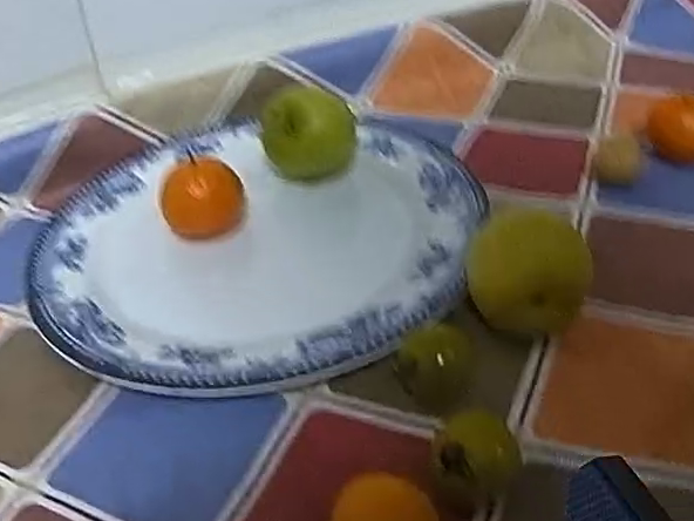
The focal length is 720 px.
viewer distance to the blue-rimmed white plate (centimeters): 31.8
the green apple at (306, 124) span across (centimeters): 4.8
